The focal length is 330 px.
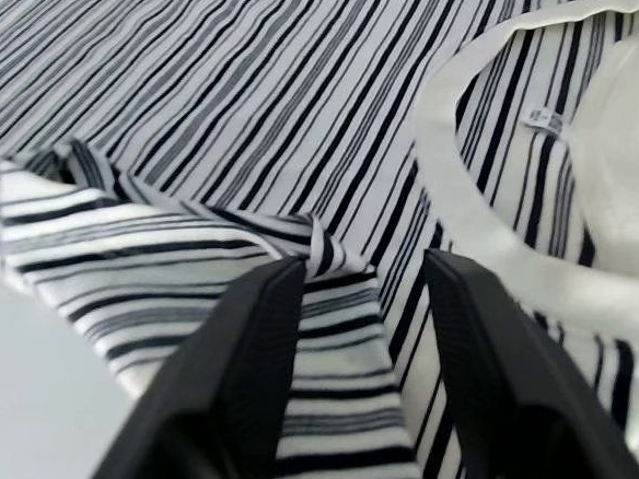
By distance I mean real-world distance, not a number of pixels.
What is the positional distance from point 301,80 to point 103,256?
0.144m

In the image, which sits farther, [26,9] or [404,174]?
[26,9]

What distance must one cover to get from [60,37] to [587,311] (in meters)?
0.358

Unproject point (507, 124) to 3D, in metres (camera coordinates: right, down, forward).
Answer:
(0.097, -0.060, 0.169)

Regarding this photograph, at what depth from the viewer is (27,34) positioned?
0.862 ft

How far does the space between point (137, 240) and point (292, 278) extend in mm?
75

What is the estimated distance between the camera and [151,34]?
242mm

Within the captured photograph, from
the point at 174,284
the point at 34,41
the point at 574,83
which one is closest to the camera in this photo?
the point at 174,284

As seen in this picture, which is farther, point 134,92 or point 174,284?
point 134,92

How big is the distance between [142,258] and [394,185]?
0.112 meters

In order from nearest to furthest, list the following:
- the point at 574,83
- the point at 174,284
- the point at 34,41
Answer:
1. the point at 174,284
2. the point at 574,83
3. the point at 34,41

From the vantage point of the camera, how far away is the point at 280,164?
17.4 centimetres

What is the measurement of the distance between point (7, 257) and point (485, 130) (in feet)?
0.715

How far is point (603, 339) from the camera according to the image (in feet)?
0.345

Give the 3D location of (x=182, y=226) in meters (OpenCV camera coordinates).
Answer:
(-0.051, -0.005, 0.127)

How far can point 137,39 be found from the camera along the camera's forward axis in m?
0.241

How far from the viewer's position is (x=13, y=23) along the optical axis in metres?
0.276

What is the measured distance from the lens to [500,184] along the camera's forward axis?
0.152 metres

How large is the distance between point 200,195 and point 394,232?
9.7 cm

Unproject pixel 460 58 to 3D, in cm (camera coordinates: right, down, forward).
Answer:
(8.3, -10.7, 19.5)

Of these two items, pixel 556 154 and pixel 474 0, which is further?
pixel 474 0

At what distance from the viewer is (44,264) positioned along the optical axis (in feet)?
0.434

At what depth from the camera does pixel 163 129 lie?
194mm
